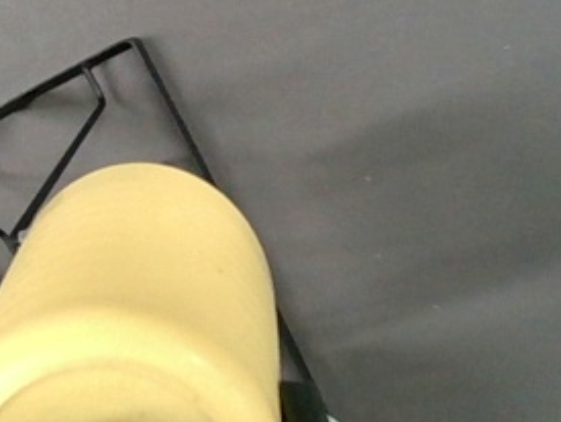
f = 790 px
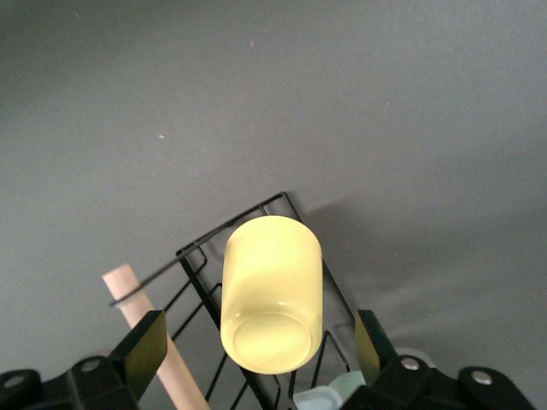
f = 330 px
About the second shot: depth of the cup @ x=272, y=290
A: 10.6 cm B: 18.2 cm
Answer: B: 18.2 cm
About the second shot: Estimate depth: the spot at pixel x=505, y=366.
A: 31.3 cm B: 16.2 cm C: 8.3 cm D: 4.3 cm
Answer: A: 31.3 cm
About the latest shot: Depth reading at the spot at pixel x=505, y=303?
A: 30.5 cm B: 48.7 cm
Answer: A: 30.5 cm
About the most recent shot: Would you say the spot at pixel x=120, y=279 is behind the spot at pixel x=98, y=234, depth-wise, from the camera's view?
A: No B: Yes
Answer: A: No
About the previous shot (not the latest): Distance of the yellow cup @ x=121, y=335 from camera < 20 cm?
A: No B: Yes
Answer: B: Yes
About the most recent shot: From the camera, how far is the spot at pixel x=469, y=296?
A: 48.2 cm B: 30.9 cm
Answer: B: 30.9 cm
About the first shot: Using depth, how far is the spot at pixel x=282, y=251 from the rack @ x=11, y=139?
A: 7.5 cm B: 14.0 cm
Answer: B: 14.0 cm
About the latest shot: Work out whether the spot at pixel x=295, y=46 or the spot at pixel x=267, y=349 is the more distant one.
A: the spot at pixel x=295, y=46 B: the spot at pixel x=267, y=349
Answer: A: the spot at pixel x=295, y=46
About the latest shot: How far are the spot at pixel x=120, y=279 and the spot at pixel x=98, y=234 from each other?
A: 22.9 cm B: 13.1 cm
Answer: A: 22.9 cm
